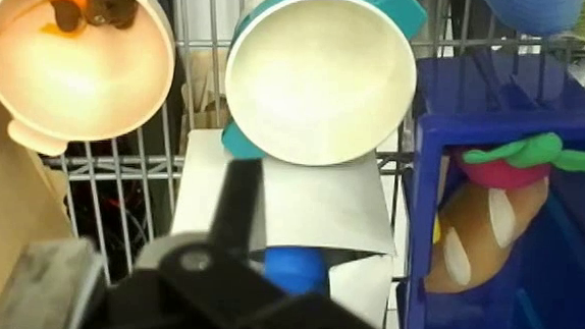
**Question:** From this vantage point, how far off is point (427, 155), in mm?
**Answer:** 422

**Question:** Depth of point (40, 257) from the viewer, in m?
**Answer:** 0.115

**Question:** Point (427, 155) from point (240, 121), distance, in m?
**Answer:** 0.134

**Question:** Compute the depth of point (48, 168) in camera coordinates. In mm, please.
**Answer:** 591

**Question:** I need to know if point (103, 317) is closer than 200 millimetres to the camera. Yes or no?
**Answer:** Yes

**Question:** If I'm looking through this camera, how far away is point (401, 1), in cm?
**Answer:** 45.8

